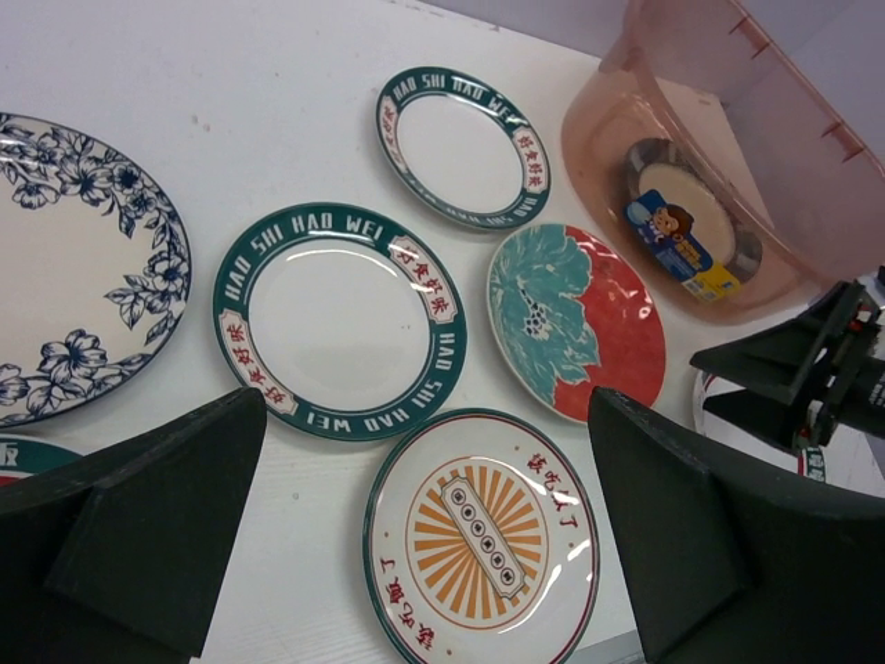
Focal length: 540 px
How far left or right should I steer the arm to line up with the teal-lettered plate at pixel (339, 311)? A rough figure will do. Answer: Something like 8 centimetres to the left.
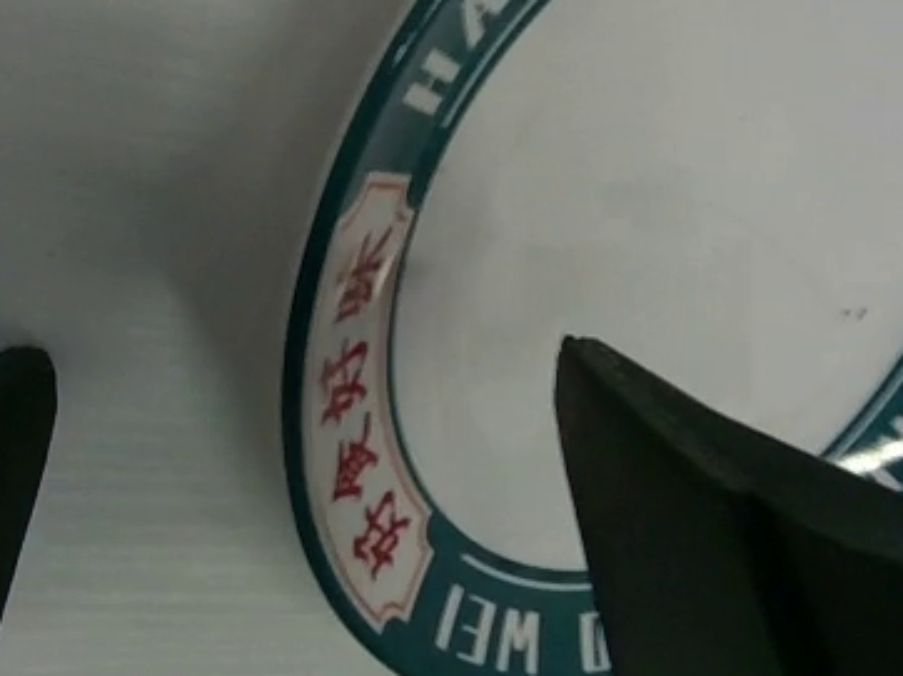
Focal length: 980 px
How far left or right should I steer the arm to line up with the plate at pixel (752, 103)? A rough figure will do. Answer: Something like 8 centimetres to the right.
